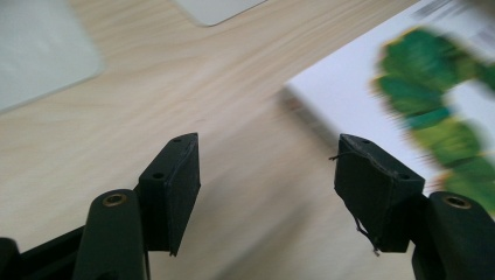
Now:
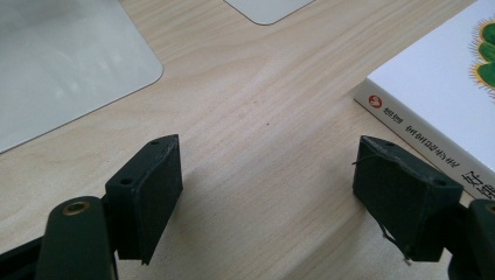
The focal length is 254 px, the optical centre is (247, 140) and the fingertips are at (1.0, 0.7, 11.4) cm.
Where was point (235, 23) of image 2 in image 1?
[177, 23]
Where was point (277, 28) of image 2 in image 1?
[216, 30]
